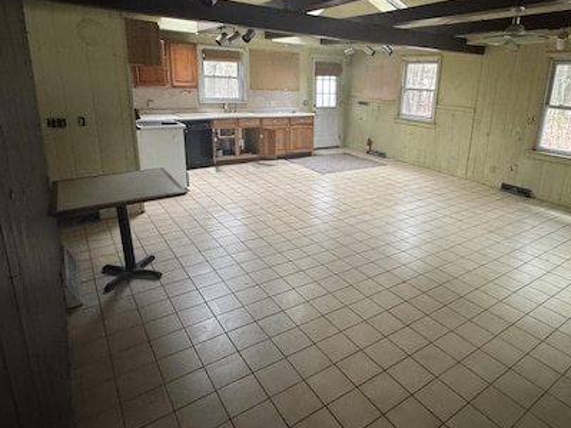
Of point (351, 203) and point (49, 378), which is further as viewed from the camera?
point (351, 203)

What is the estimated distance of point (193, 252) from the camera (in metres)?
3.59

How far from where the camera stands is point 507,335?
233 centimetres

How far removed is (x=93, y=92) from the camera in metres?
3.88

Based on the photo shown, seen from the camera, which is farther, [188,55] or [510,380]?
[188,55]

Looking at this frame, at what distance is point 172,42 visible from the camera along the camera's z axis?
20.1ft

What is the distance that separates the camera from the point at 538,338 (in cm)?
229

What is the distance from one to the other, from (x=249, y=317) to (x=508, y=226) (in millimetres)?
3195

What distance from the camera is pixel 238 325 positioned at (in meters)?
2.57

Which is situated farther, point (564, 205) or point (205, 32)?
point (205, 32)

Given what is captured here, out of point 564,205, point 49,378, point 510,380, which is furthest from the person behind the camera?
point 564,205

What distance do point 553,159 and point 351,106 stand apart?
14.6 ft

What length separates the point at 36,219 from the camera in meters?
1.78

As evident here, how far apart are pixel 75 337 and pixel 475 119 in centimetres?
573

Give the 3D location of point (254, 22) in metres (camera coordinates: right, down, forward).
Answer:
(-0.26, -1.76, 3.25)

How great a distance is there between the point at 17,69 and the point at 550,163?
568 centimetres

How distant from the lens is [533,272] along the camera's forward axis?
3044 millimetres

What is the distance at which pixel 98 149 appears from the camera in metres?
4.08

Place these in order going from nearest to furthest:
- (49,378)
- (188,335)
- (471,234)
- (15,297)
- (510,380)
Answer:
(15,297)
(49,378)
(510,380)
(188,335)
(471,234)

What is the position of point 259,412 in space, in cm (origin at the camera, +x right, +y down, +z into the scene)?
(-10, 96, 195)

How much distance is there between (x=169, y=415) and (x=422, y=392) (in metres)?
1.29

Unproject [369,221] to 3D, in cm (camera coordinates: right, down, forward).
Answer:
(102, 7, 420)

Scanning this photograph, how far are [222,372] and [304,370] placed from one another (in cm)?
45
